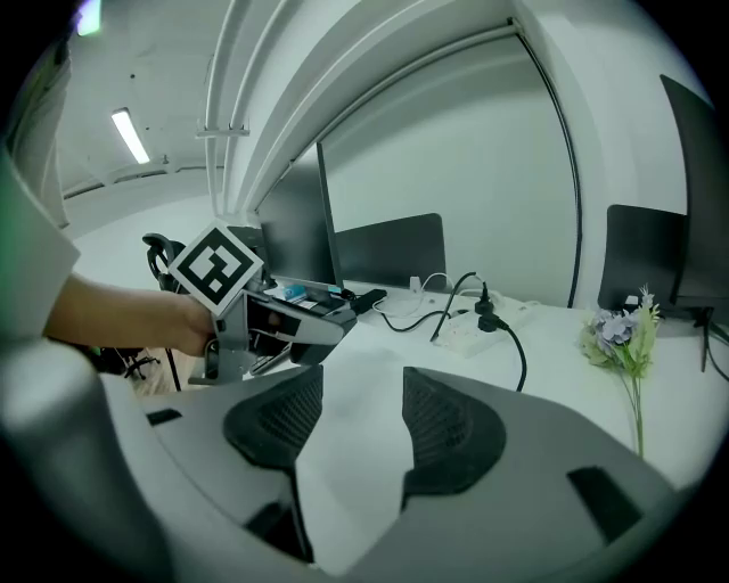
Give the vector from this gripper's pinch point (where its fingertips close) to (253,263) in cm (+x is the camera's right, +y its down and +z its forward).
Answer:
(-9.2, -7.3, 3.0)

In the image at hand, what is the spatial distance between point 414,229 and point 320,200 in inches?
11.80

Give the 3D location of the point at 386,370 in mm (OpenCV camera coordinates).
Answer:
(37, 145, 278)

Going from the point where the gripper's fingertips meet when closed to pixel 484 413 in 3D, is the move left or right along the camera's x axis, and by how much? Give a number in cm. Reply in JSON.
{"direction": "right", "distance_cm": 4.8}

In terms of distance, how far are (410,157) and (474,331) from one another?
30.49 inches

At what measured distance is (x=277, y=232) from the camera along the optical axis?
53.9cm

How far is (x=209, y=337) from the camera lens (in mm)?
134

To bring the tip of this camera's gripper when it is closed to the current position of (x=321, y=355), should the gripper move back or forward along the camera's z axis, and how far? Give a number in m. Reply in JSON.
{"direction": "forward", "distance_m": 0.091}

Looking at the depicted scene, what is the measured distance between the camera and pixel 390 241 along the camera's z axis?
1.898ft

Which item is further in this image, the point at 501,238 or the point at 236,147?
the point at 236,147

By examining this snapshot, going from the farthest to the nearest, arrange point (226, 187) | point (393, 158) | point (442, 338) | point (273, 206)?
point (226, 187) > point (393, 158) > point (273, 206) > point (442, 338)

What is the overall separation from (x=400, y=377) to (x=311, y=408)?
210 millimetres

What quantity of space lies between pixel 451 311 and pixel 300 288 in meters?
0.595

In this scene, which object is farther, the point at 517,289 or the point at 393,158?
the point at 393,158

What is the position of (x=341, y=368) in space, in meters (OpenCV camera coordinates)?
(-0.045, 0.153, 0.302)

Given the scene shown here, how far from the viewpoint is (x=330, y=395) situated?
0.800ft

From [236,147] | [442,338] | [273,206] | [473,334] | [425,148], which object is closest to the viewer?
[473,334]

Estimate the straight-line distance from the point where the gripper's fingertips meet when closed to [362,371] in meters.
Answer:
0.204

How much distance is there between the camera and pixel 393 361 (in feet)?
0.973

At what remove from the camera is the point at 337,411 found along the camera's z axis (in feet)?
0.702

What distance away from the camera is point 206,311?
125 millimetres

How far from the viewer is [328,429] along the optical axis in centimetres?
18.7

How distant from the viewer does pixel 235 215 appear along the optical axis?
2.870 m

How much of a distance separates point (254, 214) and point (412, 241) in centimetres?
308.2

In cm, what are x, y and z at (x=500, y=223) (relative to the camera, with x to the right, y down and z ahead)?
(50.3, -23.3, 52.1)

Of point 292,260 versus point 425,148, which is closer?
point 292,260

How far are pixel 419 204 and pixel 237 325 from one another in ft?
2.653
